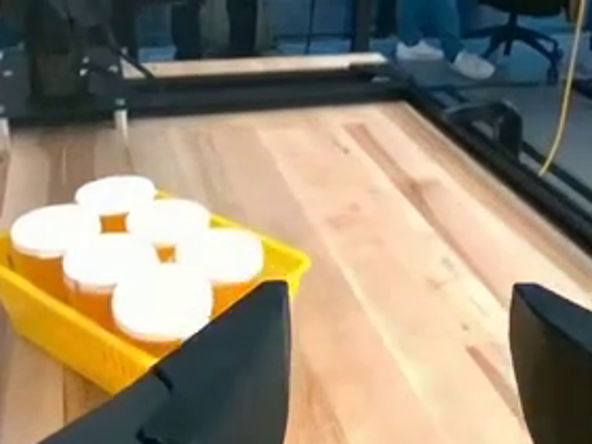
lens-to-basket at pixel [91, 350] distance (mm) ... 333
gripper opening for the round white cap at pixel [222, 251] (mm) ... 44
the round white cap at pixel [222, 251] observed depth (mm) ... 357
